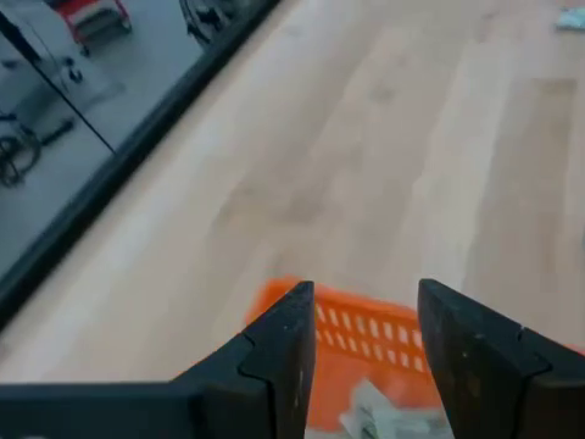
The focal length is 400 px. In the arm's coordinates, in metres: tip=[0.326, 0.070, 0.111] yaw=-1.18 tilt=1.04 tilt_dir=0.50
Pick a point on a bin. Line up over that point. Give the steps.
Bin: at (388, 414)
Where the gripper would land: (391, 399)
Offset right in the picture ≈ -0.002 m
Offset up in the picture ≈ -0.009 m
Picture right, in the arm's axes = (cos(yaw), sin(yaw)) = (cos(-1.18), sin(-1.18)) = (0.381, -0.925)
Picture up, in the arm's axes = (-sin(yaw), cos(yaw)) = (0.925, 0.381)
Move = offset right × picture right + offset up × picture up = -0.002 × (0.381, -0.925) + (-0.009) × (0.925, 0.381) = (-0.009, -0.002) m
New position = tip + move = (0.326, 0.070) + (-0.009, -0.002) = (0.317, 0.068) m
Distance to move = √((-0.009)² + (-0.002)²) = 0.009 m
Lined up before the move (within 0.02 m)? 0.009 < 0.02, so yes
